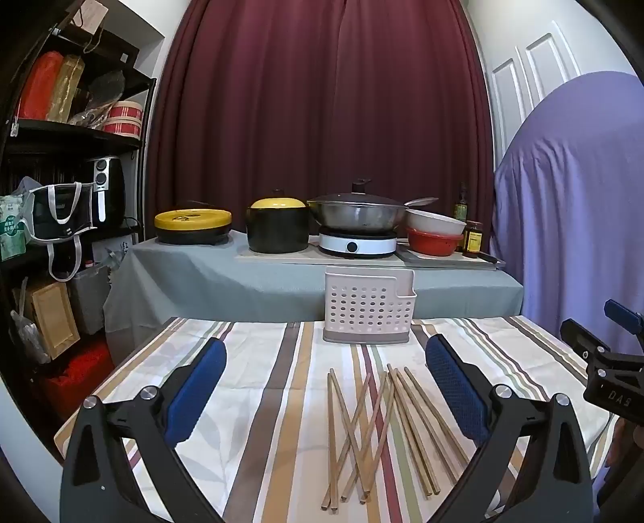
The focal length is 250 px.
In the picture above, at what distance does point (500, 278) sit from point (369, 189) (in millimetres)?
693

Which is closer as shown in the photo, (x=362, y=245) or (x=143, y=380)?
(x=143, y=380)

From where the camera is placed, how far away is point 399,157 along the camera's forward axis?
104.0 cm

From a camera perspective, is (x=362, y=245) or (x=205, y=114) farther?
(x=205, y=114)

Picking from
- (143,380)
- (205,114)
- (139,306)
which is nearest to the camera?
(143,380)

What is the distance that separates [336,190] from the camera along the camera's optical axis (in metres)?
1.086

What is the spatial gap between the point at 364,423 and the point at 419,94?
1.328 metres

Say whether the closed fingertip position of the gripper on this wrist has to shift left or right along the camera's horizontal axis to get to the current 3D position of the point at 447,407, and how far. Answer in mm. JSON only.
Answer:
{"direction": "right", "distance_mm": 184}

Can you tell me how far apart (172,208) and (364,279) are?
109.2 centimetres

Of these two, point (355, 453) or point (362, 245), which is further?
point (362, 245)

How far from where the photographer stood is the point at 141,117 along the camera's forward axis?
0.720 metres

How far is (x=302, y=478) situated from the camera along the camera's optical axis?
197 mm

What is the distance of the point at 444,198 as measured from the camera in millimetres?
1100

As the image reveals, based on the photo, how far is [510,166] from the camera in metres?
0.781

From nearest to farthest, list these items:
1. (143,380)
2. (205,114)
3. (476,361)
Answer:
(143,380), (476,361), (205,114)

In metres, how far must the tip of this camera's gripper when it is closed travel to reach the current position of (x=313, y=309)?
0.516

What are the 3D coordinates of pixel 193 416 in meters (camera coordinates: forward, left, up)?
(0.070, 0.049, -0.054)

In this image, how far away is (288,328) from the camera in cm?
54.8

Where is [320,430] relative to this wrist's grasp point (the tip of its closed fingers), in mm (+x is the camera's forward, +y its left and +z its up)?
(140, 5, -172)

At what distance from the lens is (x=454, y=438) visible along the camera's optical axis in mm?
235

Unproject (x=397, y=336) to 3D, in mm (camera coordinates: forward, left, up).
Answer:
(491, -153, -138)

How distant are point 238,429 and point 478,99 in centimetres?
141.5

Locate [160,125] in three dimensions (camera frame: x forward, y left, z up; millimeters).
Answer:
(887, 840, 743)

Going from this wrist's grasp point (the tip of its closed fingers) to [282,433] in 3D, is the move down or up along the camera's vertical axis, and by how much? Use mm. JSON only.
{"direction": "down", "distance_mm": 174}

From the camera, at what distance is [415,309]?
25.40 inches

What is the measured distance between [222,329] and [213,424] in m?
0.282

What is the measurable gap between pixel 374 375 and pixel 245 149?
3.633 feet
